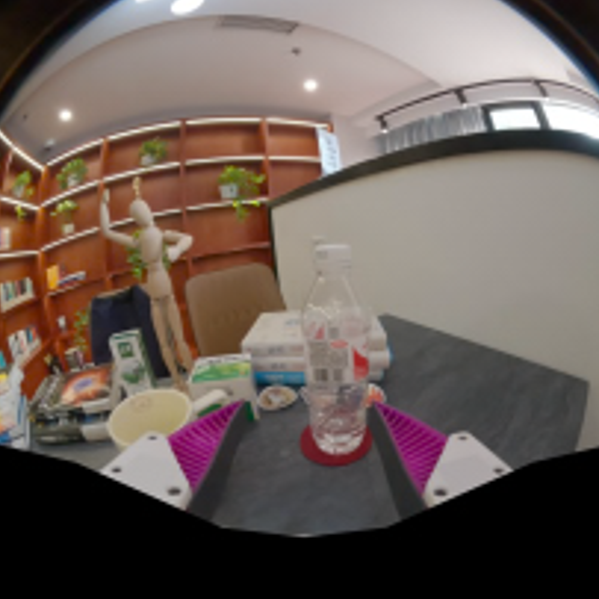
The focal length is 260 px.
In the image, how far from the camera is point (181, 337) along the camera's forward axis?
14.27 inches

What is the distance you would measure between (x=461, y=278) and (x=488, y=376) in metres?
0.21

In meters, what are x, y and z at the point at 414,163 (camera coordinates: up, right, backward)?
(0.310, 0.259, -0.485)

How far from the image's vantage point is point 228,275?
1004 millimetres

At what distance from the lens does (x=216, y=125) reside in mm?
2004

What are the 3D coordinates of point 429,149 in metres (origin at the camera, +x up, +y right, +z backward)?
(0.321, 0.273, -0.426)

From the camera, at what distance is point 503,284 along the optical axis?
14.42 inches

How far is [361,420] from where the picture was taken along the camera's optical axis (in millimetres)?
242

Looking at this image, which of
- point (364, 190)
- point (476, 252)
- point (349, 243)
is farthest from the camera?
point (349, 243)

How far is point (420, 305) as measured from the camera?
1.888 feet

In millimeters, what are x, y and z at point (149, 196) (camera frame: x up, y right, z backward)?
(942, -1372, -1917)

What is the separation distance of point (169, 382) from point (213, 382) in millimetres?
212

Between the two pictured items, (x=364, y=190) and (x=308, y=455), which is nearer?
(x=308, y=455)

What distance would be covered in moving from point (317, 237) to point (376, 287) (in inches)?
13.27

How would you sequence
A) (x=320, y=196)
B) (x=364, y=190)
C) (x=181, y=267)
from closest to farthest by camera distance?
(x=364, y=190)
(x=320, y=196)
(x=181, y=267)

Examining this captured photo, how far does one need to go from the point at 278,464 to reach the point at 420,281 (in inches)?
19.49

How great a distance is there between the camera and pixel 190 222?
213.1cm

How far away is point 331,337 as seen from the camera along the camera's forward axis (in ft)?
0.67

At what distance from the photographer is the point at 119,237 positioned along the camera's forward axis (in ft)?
0.98

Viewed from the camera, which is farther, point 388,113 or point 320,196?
point 388,113

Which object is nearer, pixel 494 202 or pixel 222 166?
pixel 494 202

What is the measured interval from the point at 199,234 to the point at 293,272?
1.43 metres

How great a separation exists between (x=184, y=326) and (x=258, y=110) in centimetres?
225.9
